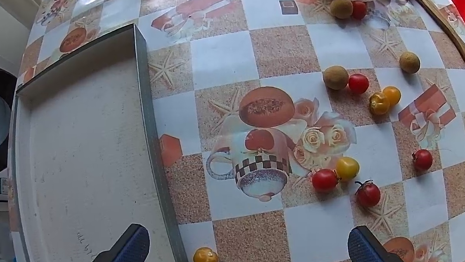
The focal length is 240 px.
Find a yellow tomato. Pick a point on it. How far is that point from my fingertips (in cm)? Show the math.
Where the fingertips would meet: pixel (246, 219), depth: about 13.1 cm
Yellow tomato: pixel (347, 167), depth: about 20.2 cm
Ahead = object depth - fingertip depth = 20.2 - 13.1 = 7.1 cm
Right of the fingertips: about 9.0 cm
Down from the fingertips: about -2.5 cm
Total distance = sqrt(ahead^2 + right^2 + down^2) = sqrt(7.1^2 + 9.0^2 + (-2.5)^2) = 11.7 cm
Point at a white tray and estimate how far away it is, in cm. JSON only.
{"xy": [86, 166], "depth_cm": 22.0}
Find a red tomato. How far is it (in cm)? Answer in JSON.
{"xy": [323, 180], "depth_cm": 20.1}
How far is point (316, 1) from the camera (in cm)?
24.7
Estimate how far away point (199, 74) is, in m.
0.235
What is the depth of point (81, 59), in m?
0.225
